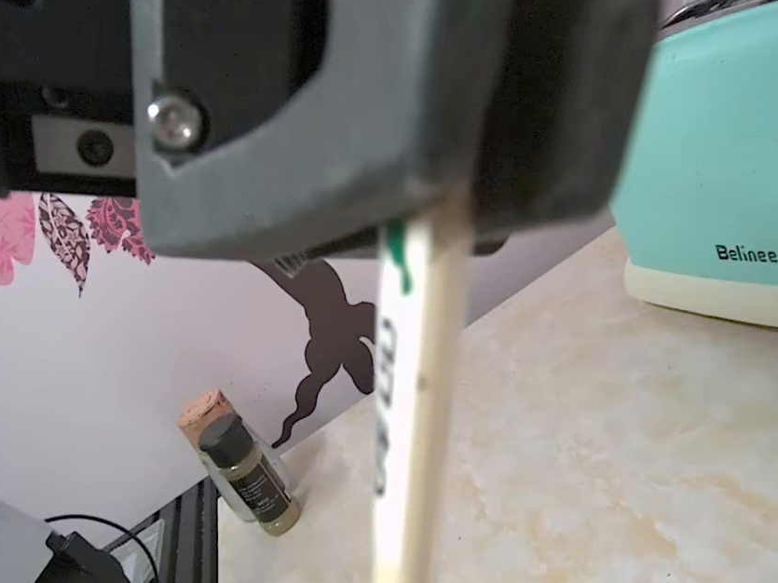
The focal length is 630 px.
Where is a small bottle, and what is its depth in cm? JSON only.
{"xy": [229, 443], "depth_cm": 52.3}
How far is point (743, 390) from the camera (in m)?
0.410
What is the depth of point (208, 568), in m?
0.579
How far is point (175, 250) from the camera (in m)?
0.090
